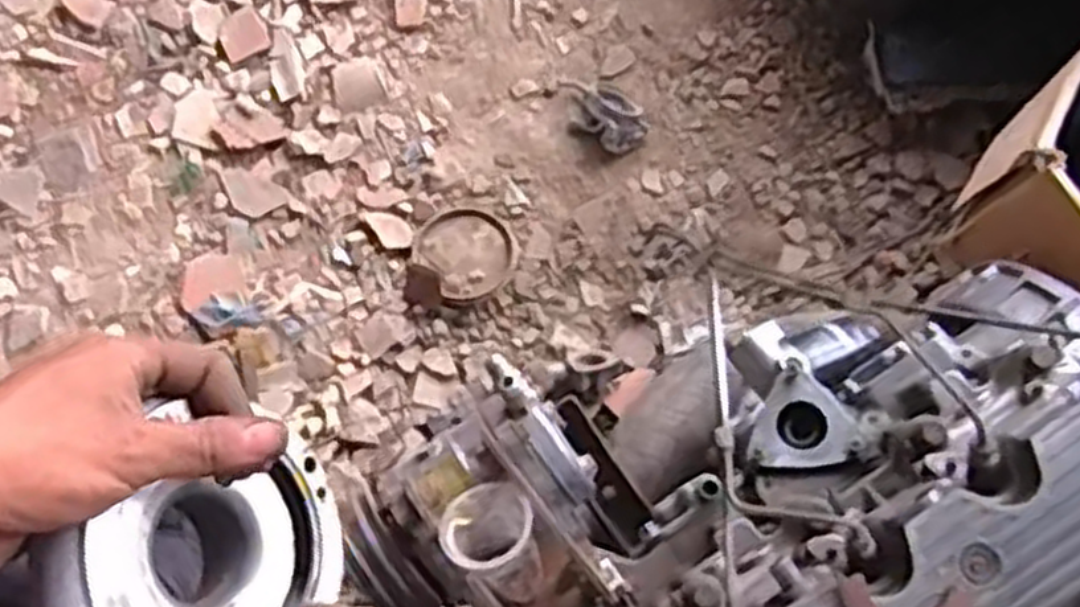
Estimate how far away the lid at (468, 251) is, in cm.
148.7
